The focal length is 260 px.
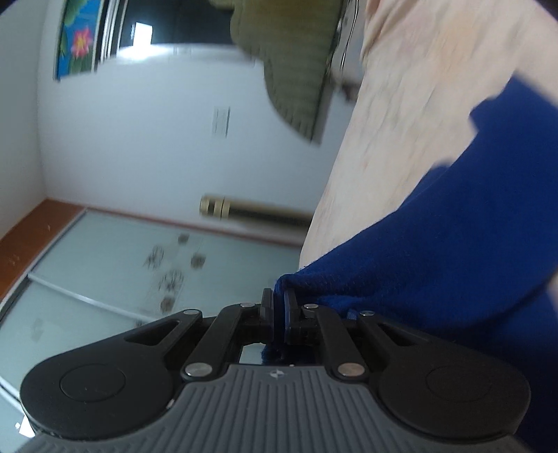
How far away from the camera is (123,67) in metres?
1.142

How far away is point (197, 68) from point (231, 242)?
1.133 m

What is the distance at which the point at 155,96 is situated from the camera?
4.169 feet

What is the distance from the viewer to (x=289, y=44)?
1061mm

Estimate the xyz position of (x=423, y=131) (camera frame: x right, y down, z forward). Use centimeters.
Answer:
(16.1, -11.2, 23.7)

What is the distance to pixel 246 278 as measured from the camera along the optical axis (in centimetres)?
149.7

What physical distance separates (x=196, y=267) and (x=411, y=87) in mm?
1447

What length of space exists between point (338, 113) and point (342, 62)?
0.503 metres

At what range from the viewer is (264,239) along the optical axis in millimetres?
1813

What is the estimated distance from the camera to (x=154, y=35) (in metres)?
1.069

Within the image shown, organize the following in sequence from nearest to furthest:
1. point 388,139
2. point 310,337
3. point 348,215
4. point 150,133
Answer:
point 310,337 < point 388,139 < point 348,215 < point 150,133

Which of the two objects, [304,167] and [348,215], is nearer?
[348,215]

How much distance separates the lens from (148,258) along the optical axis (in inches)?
57.04

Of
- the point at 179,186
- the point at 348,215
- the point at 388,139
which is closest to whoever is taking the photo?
the point at 388,139

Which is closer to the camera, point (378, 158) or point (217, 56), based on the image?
point (378, 158)

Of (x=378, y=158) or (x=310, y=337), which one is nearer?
(x=310, y=337)

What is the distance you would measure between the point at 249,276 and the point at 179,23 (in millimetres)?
1595

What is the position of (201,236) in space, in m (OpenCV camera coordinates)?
(-0.525, 0.021, 1.723)

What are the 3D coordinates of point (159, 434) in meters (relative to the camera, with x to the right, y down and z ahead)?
(-0.022, 0.037, 0.034)

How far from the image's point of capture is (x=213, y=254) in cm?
160.5

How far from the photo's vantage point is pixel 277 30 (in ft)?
3.332

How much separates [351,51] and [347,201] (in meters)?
0.588

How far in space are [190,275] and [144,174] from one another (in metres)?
0.766
